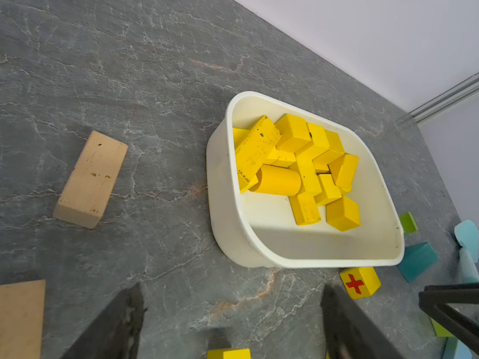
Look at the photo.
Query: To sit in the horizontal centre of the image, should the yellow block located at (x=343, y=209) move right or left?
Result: left
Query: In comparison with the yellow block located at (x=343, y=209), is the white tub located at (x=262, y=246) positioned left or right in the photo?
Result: left
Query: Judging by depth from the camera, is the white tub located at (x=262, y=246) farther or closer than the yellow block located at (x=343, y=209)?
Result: closer
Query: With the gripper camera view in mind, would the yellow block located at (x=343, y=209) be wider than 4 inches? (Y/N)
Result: N
